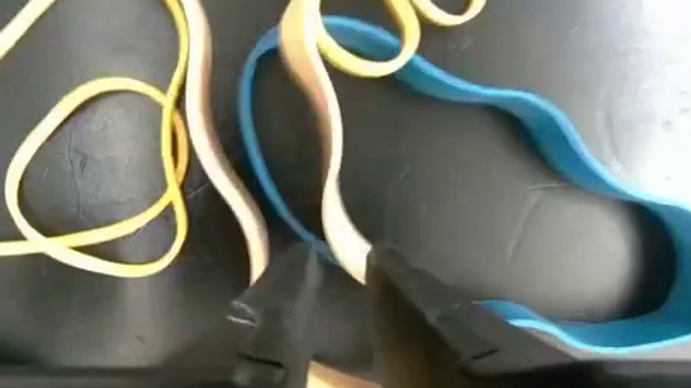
The distance from the camera to the spot at column 438, row 191 exceeds that to the spot at column 119, row 98 by 1 inch.
Weighing the spot at column 596, row 287 against the spot at column 152, row 345 for camera distance, the nearer is the spot at column 152, row 345.
The distance separating the spot at column 152, row 169 and the spot at column 196, row 87 is roughly 1 inch.
From the viewpoint of this photo, the spot at column 229, row 139 is 5 inches away.
The camera depth at the spot at column 196, row 87 is 5 inches.
